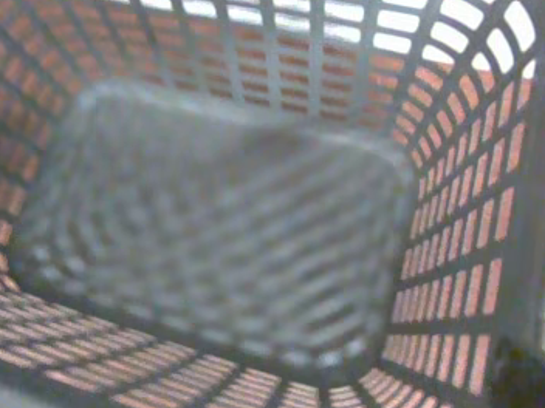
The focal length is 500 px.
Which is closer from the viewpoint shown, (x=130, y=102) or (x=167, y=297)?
(x=167, y=297)

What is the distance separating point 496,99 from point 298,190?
0.683 ft

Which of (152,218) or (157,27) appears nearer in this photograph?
(157,27)

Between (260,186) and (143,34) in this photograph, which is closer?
(143,34)

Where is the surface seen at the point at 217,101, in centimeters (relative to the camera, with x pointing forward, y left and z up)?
(49.0, 5.5, 10.2)

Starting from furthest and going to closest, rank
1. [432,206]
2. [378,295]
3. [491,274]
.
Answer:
[378,295], [432,206], [491,274]

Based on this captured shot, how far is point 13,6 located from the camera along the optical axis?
39.4cm

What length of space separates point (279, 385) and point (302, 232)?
138 millimetres

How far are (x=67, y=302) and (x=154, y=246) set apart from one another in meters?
0.096

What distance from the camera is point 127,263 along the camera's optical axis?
467mm

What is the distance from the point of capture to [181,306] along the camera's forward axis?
17.85 inches

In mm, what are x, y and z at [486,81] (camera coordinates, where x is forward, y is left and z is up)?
(319, -133, 77)

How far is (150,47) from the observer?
43.4cm

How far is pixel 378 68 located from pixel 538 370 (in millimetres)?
327

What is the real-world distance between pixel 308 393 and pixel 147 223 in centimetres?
21.1

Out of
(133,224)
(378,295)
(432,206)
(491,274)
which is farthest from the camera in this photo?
(133,224)

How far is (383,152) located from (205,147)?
0.558 feet

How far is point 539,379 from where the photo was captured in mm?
84

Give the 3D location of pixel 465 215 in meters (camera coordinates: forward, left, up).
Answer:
(0.313, -0.116, -0.007)

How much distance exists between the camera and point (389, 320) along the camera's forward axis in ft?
1.430

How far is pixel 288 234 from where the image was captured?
46.3 centimetres

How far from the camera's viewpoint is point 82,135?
505mm

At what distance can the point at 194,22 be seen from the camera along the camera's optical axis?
1.254 feet
